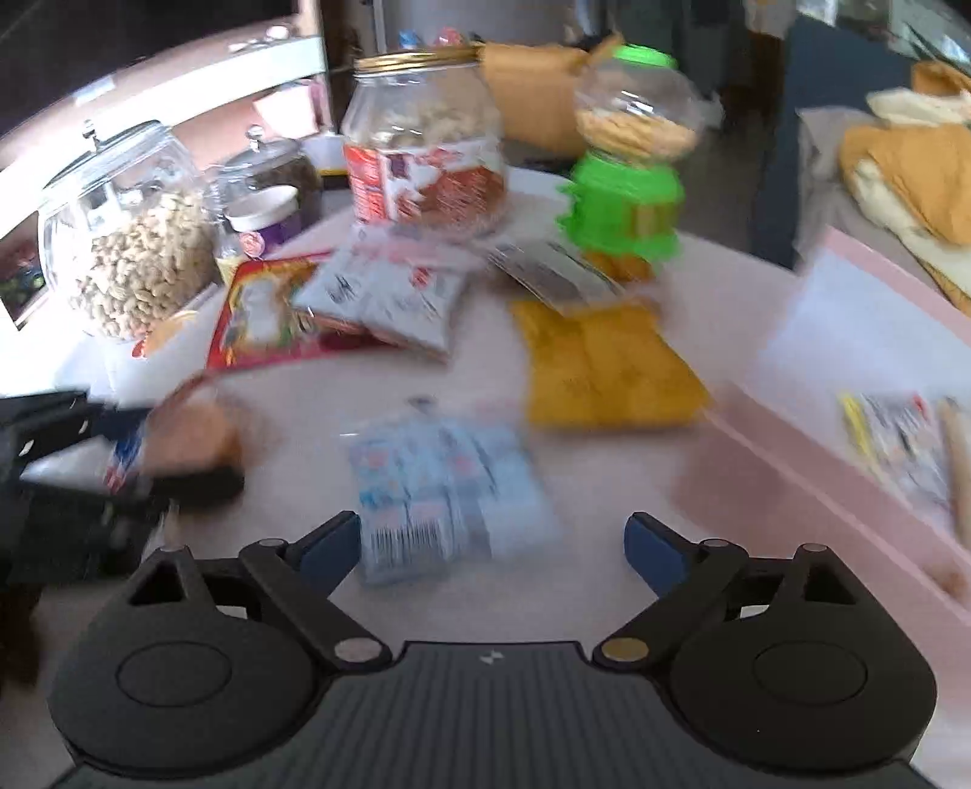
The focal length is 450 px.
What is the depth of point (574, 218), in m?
0.298
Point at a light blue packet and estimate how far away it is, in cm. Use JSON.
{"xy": [443, 491], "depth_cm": 16.5}
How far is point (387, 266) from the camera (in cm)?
23.6
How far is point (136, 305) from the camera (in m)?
0.416
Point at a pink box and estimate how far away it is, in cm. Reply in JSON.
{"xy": [849, 388], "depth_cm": 19.1}
